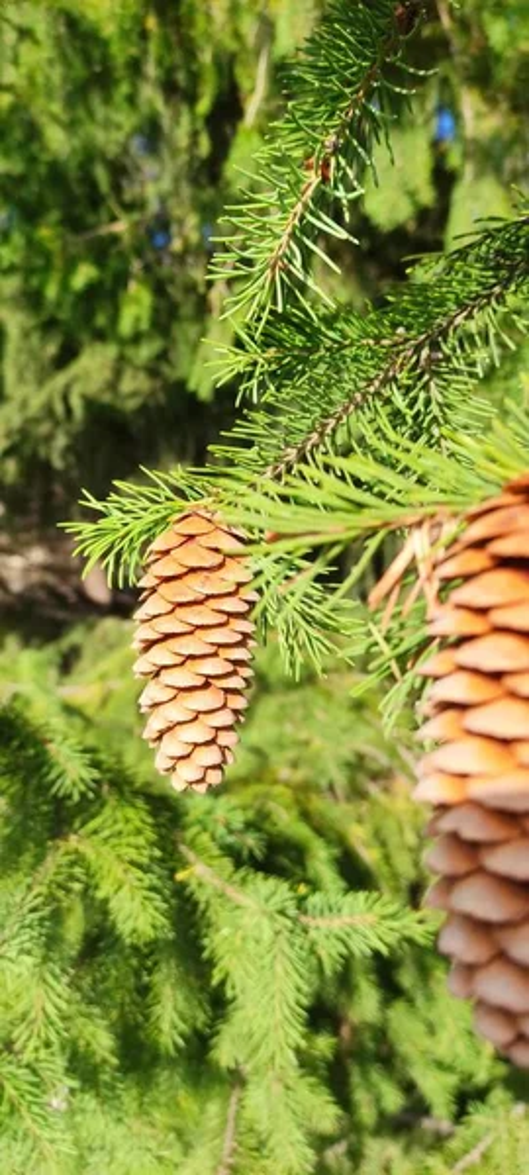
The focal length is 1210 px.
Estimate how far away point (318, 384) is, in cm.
49.8
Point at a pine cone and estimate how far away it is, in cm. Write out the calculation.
Location: (194, 649)
Edge pixels: (192, 788), (198, 510)
Apparent span = √((198 - 192)² + (788 - 510)²) = 278 px
Physical span ≈ 10.8 cm
Distance from the camera = focal length · physical span / apparent span = 1210 · 10.8 / 278 = 47.0 cm
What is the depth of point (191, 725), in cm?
47.1
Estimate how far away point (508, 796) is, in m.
0.354
